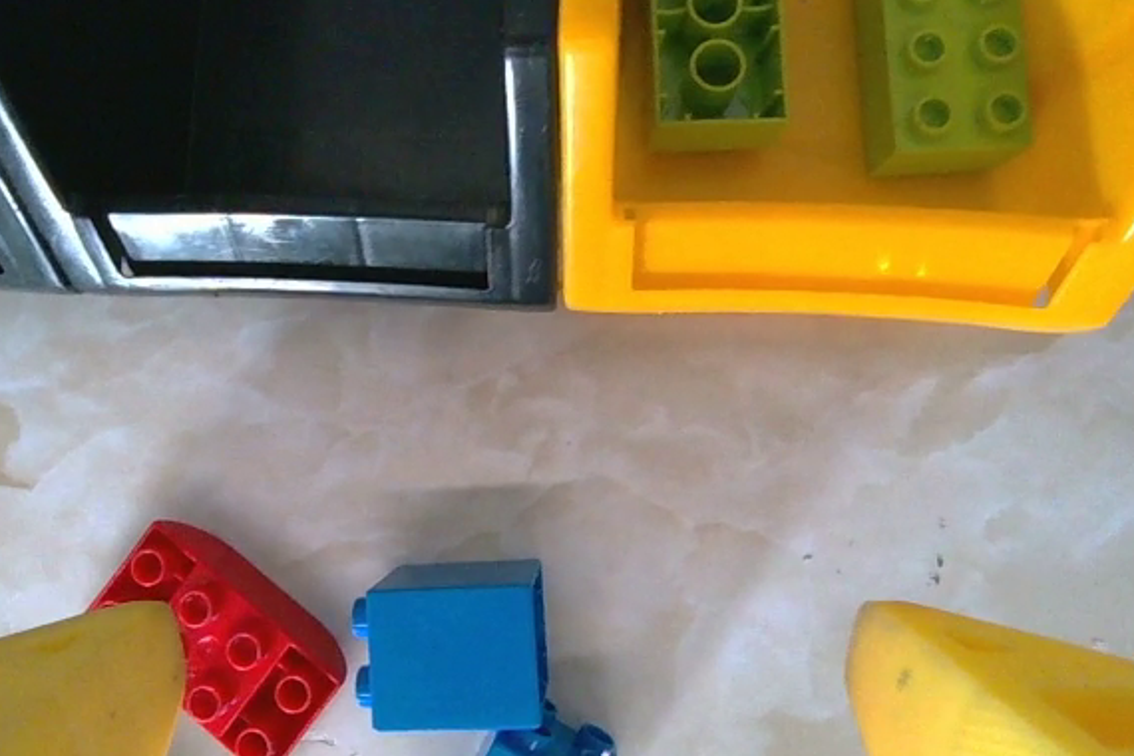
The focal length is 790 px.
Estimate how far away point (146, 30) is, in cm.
20.1
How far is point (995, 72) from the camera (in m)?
0.183
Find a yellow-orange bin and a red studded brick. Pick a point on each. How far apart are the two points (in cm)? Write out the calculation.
Yellow-orange bin: at (832, 251), depth ≈ 16.6 cm
Red studded brick: at (245, 647), depth ≈ 19.2 cm
Offset in the image plane ≈ 16.4 cm
Depth offset = 19.2 - 16.6 = 2.6 cm
Total distance = √(offset in the image plane² + depth offset²) = √(16.4² + 2.6²) = 16.6 cm
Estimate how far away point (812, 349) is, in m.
0.205
